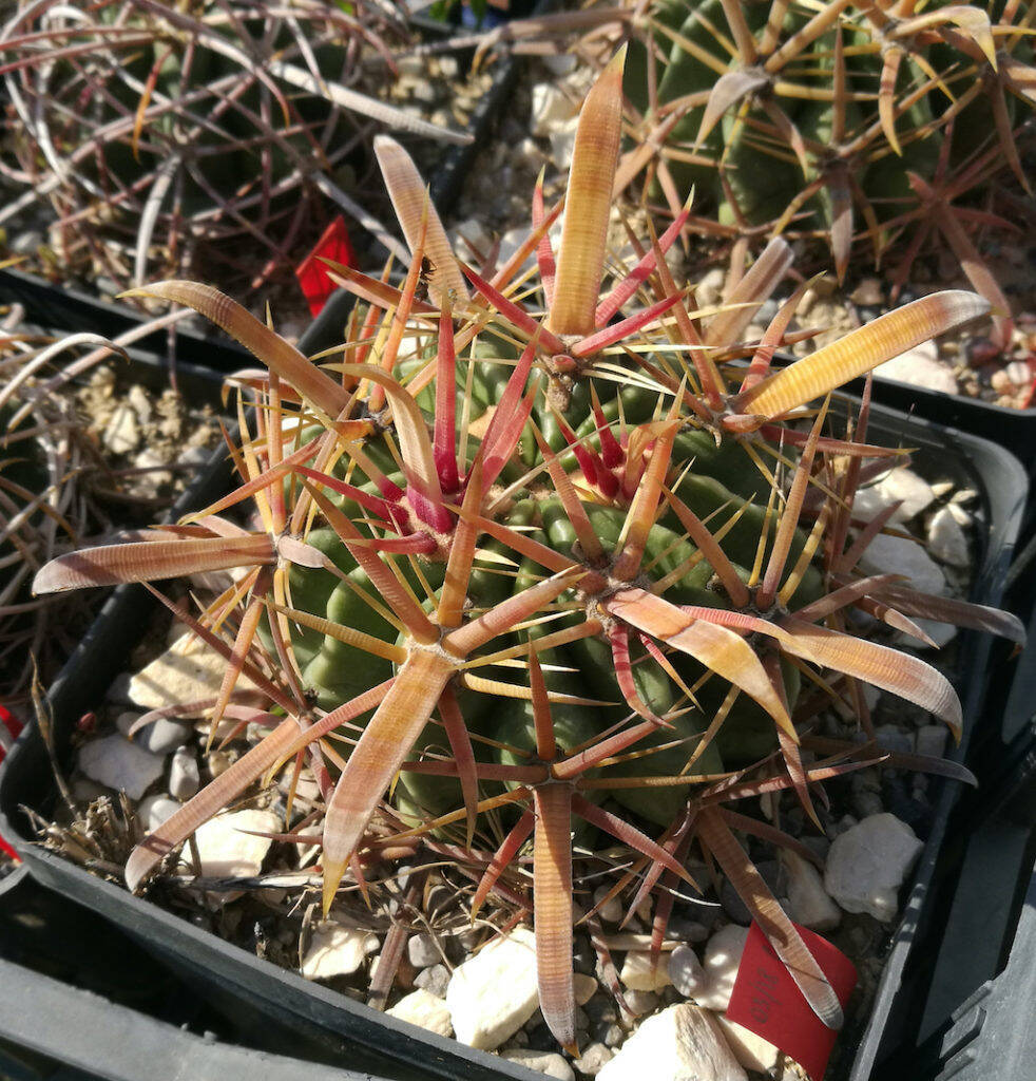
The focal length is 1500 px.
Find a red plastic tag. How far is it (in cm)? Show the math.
Pixel: (319, 269)
Edge pixels: (309, 311), (343, 217)
Apparent span = √((343 - 309)² + (311 - 217)²) = 100 px
Physical span ≈ 1.6 cm
Distance from the camera = focal length · physical span / apparent span = 1500 · 1.6 / 100 = 24.0 cm
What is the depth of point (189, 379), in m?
0.267
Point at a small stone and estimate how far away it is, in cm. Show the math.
Pixel: (181, 676)
Edge pixels: (129, 689), (226, 664)
Apparent span = √((226 - 129)² + (689 - 664)²) = 100 px
Physical span ≈ 1.5 cm
Distance from the camera = focal length · physical span / apparent span = 1500 · 1.5 / 100 = 22.5 cm
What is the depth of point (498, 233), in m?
0.281
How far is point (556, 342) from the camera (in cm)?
17.3
